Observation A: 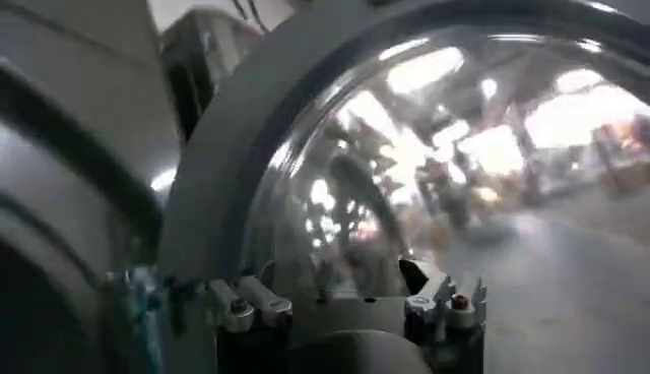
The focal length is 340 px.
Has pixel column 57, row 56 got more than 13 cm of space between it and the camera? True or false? True
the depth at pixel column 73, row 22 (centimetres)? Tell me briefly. Looks like 32.5 cm.
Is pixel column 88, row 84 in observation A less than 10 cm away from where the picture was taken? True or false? False
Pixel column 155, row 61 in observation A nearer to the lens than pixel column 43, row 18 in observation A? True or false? False
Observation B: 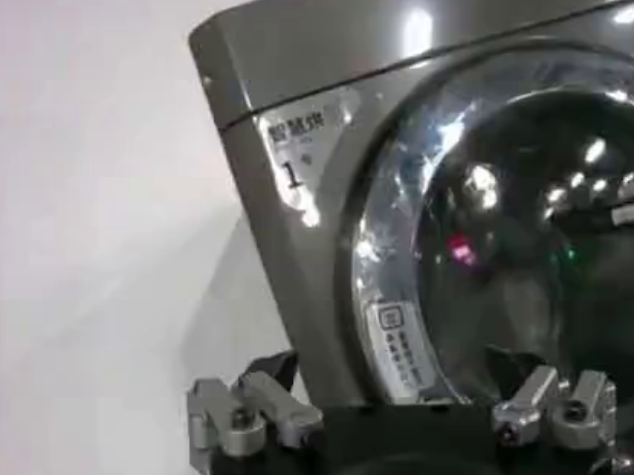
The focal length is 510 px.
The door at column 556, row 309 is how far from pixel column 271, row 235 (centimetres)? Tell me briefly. Roughly 36.7 cm.
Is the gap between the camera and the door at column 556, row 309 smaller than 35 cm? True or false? False
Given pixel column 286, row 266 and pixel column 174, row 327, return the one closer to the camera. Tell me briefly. Pixel column 286, row 266.
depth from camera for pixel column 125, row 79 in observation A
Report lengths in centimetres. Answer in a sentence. The depth is 34.3 cm.
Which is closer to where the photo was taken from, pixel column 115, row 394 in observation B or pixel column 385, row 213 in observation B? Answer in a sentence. It's pixel column 385, row 213 in observation B.
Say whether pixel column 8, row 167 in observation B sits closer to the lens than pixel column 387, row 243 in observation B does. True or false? False
